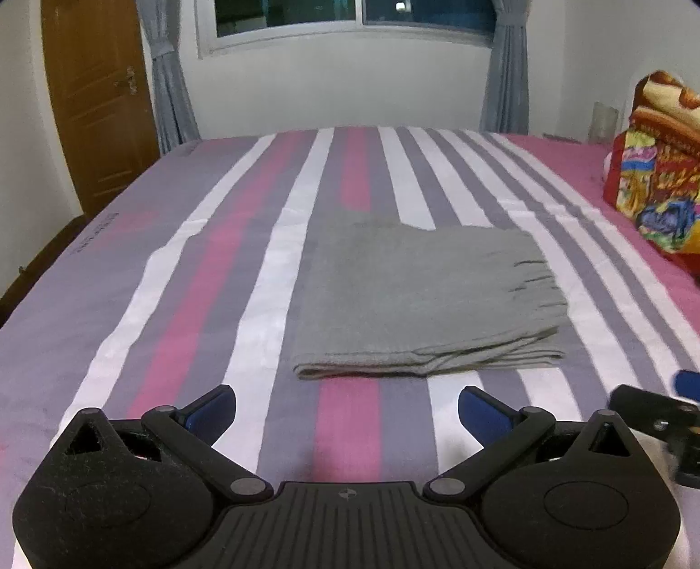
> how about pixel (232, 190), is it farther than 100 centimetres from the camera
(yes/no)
no
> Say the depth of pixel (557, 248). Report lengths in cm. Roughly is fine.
Pixel (557, 248) sits about 49 centimetres away.
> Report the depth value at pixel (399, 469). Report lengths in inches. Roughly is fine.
9 inches, roughly.
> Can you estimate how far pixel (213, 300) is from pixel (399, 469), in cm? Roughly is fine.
It comes to 31 centimetres.
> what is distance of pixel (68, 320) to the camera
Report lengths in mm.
Roughly 391 millimetres from the viewpoint.
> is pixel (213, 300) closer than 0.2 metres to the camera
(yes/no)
no
